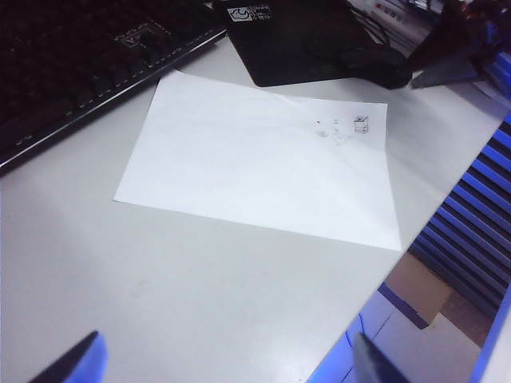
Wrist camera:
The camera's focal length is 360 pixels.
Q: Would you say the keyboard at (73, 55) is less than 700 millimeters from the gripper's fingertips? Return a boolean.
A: True
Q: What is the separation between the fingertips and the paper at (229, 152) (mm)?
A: 329 millimeters.
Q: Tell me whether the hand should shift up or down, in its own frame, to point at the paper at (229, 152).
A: Down.
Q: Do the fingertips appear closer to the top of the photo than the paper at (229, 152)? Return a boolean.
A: False.
